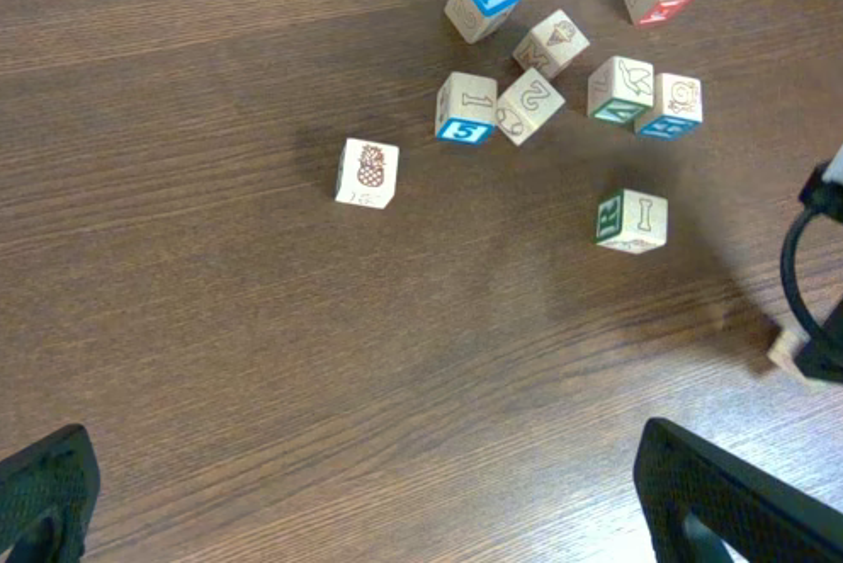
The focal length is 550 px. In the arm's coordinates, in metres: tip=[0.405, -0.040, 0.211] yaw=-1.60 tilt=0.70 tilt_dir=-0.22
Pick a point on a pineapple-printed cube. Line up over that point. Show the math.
Pineapple-printed cube: pixel (371, 157)
Spot straight below the gripper: (304, 407)
Gap right in the image ≈ 0.032 m
Gap up in the image ≈ 0.138 m
Image right, in the arm's axes = (cos(yaw), sin(yaw)) = (cos(-1.60), sin(-1.60)) = (-0.029, -1.000)
Image up, in the arm's axes = (-sin(yaw), cos(yaw)) = (1.000, -0.029)
Move = gap right × image right + gap up × image up = 0.032 × (-0.029, -1.000) + 0.138 × (1.000, -0.029) = (0.137, -0.036) m
New position = tip + move = (0.405, -0.040) + (0.137, -0.036) = (0.542, -0.076) m
Length of the move = √(0.137² + (-0.036)²) = 0.142 m
Lined up to begin with (within 0.02 m)? 0.142 ≥ 0.02, so no
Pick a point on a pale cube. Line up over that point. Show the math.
Pale cube: pixel (631, 221)
Spot straight below the gripper: (304, 407)
Gap right in the image ≈ 0.194 m
Gap up in the image ≈ 0.110 m
Image right, in the arm's axes = (cos(yaw), sin(yaw)) = (cos(-1.60), sin(-1.60)) = (-0.029, -1.000)
Image up, in the arm's axes = (-sin(yaw), cos(yaw)) = (1.000, -0.029)
Move = gap right × image right + gap up × image up = 0.194 × (-0.029, -1.000) + 0.110 × (1.000, -0.029) = (0.104, -0.197) m
New position = tip + move = (0.405, -0.040) + (0.104, -0.197) = (0.509, -0.237) m
Length of the move = √(0.104² + (-0.197)²) = 0.223 m
Lined up to begin with (within 0.02 m)? 0.223 ≥ 0.02, so no
